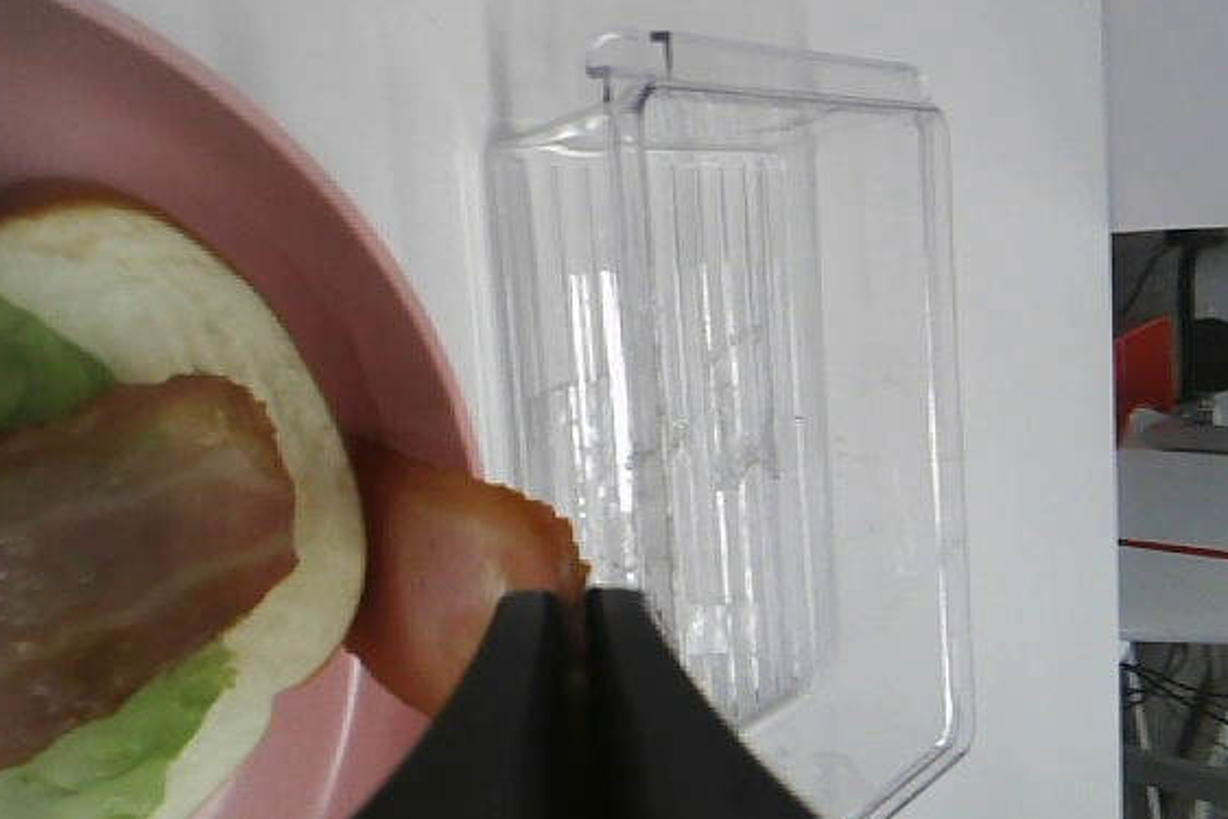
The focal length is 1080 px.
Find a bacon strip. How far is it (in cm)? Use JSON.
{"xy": [55, 562], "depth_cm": 15.0}
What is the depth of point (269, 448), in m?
0.173
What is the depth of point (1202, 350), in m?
2.880
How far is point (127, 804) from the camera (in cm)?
16.3
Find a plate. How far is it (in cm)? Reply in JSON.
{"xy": [7, 81], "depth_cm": 15.9}
